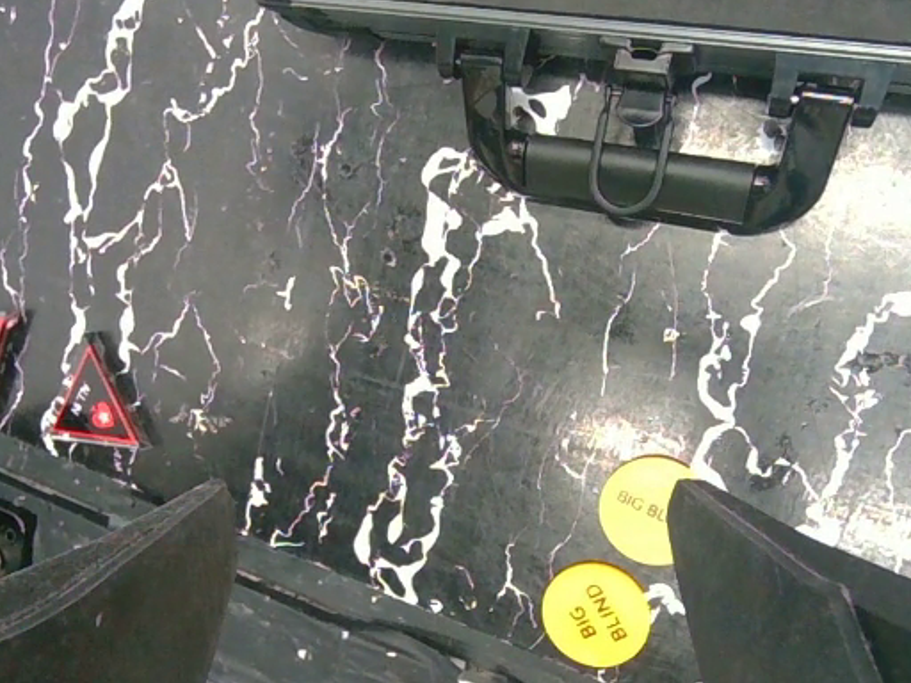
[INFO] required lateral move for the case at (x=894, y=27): Right
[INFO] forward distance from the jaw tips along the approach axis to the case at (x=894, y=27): 0.156 m
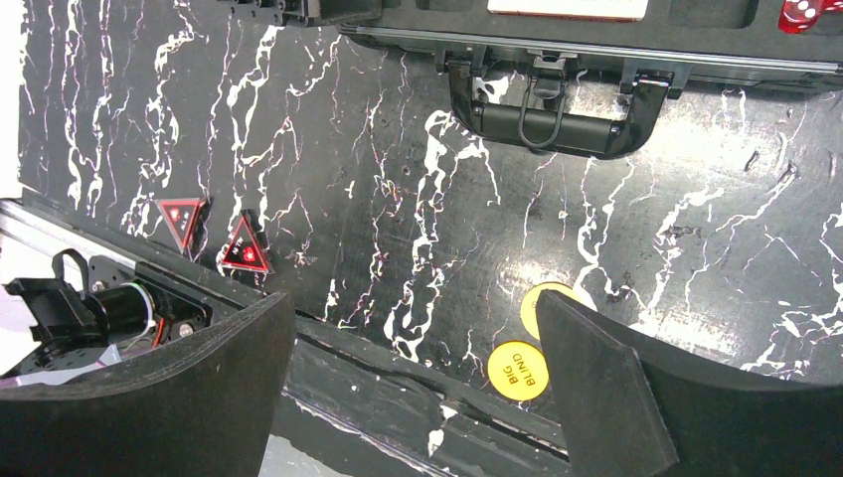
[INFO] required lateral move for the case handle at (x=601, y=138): Right
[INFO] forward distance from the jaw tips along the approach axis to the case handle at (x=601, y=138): 0.156 m
